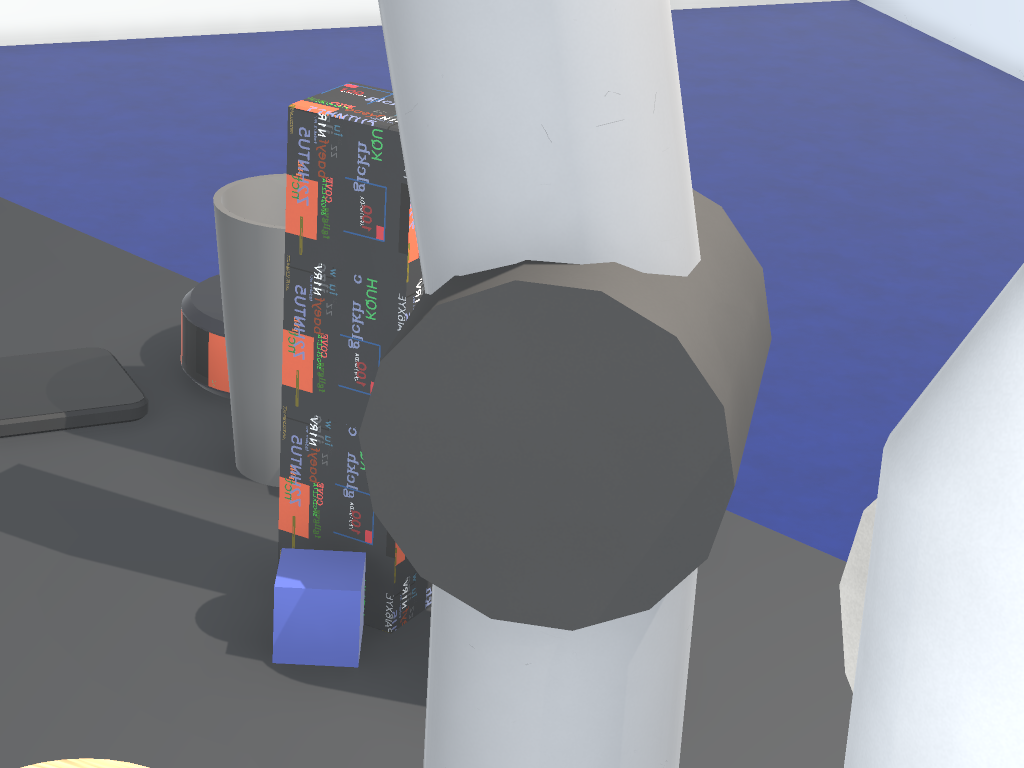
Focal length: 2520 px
Find the depth of the cube @ column 319, row 607.
A. 24.5 centimeters
B. 57.0 centimeters
C. 37.4 centimeters
D. 86.9 centimeters
-> D
Point column 786, row 343 — depth?
A. 125.2 centimeters
B. 79.2 centimeters
C. 197.9 centimeters
D. 312.7 centimeters
-> D
Is point column 958, row 428 or is point column 257, row 4 the farther one from the camera?
A. point column 958, row 428
B. point column 257, row 4
-> B
Report the depth value at point column 660, row 663.
A. 65.3 centimeters
B. 118.5 centimeters
-> A
What's the camera's distance to point column 293, row 531?
A. 52.4 centimeters
B. 91.0 centimeters
-> B
Tell me the distance between the camera and point column 965, row 590.
A. 46.7 centimeters
B. 80.0 centimeters
C. 27.2 centimeters
-> A
